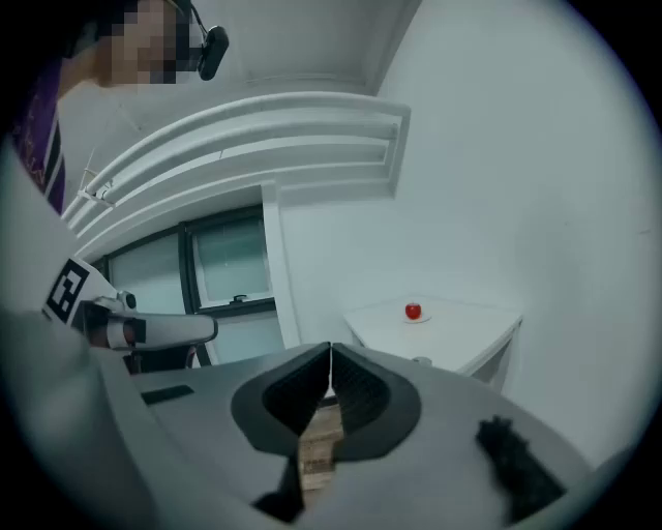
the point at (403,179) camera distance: 104.2 cm
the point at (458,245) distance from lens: 71.2 cm
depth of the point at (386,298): 114.0 cm
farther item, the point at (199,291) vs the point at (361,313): the point at (199,291)
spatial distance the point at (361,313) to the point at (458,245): 71.5 cm
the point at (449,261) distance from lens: 79.2 cm
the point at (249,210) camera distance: 127.2 cm
